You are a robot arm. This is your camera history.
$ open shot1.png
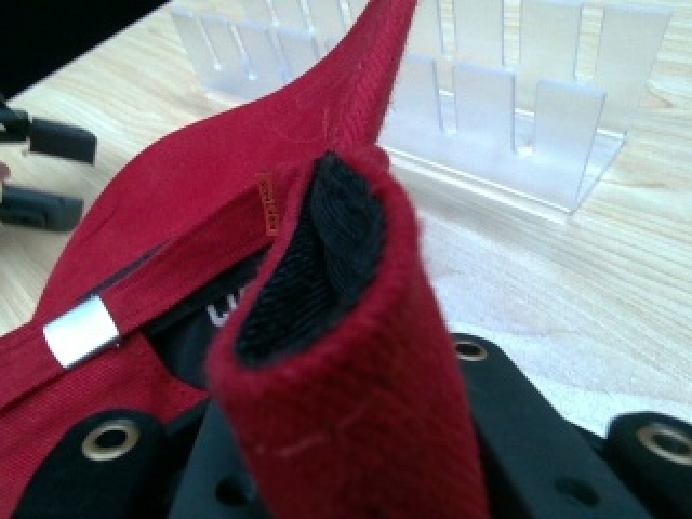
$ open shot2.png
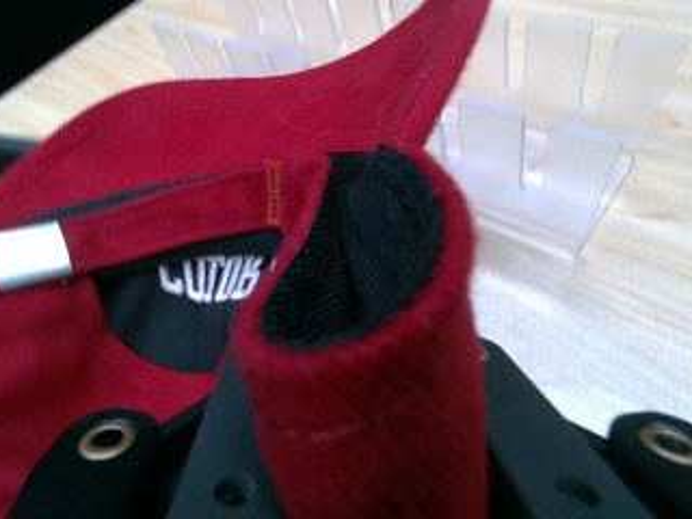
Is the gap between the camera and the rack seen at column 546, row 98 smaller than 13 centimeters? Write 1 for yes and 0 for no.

0

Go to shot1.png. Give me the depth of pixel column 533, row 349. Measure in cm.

19.8 centimeters

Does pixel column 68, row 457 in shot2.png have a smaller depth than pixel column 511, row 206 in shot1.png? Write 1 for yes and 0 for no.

1

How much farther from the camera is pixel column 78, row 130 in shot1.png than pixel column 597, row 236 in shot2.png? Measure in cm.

7.3 centimeters

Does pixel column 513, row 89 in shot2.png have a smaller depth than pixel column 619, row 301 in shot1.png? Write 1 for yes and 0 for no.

0

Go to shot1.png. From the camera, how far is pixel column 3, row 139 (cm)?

26.8 centimeters

